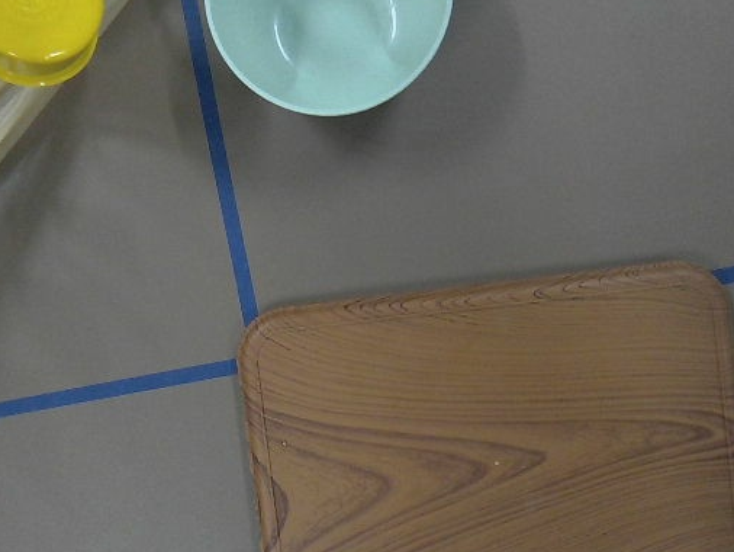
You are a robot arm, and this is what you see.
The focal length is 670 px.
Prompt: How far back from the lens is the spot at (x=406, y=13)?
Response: 39.6 centimetres

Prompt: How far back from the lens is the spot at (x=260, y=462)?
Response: 41.2 centimetres

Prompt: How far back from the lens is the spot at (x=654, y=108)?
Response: 41.3 centimetres

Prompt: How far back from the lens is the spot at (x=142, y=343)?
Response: 42.4 centimetres

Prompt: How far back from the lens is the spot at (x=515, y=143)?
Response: 41.6 centimetres

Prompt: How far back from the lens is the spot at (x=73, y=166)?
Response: 42.4 centimetres

